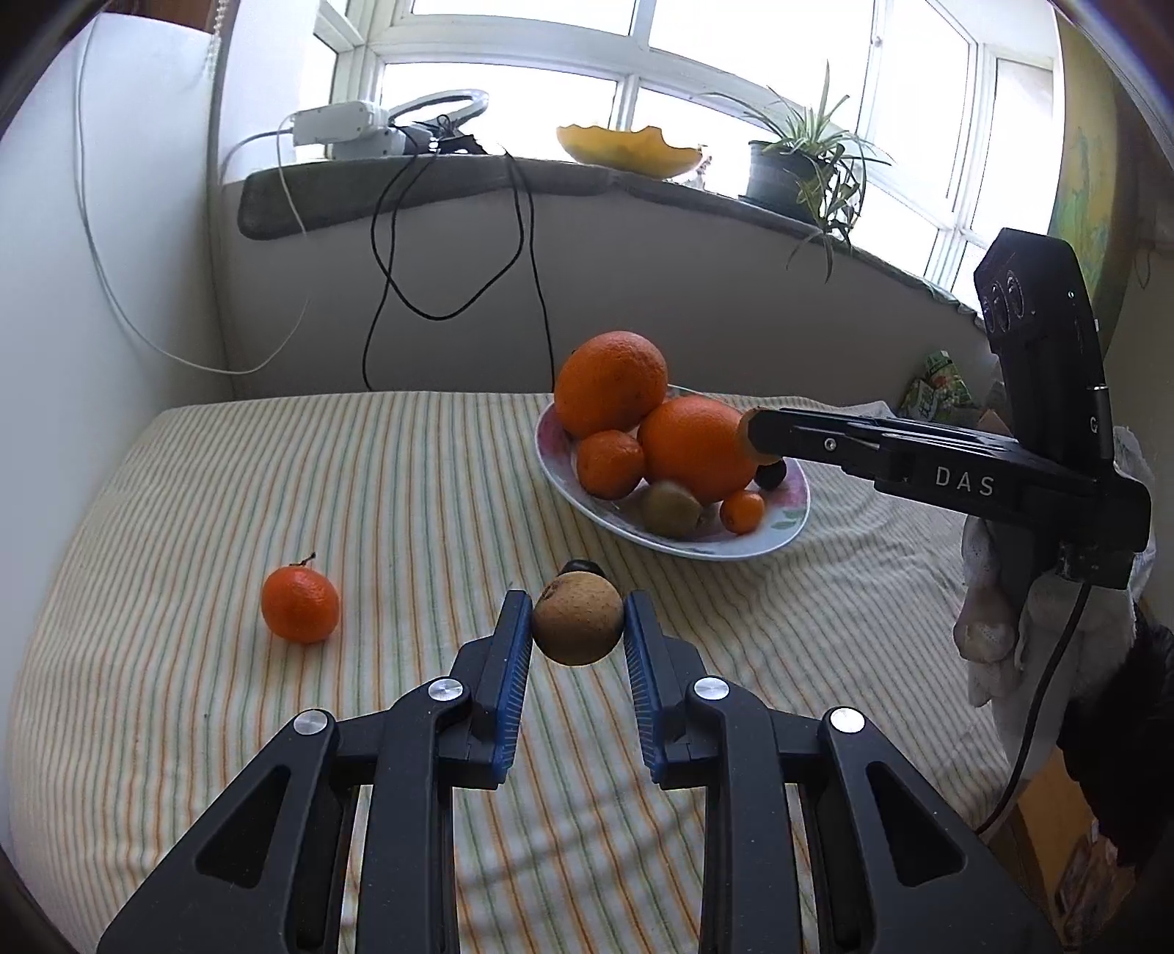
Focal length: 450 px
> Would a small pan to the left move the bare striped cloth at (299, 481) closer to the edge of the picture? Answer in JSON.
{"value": "no"}
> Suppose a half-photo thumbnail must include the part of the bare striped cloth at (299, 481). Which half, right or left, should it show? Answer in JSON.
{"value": "left"}
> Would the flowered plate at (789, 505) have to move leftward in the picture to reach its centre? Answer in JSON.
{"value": "yes"}
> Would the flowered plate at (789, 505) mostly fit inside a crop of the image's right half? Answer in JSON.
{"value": "yes"}
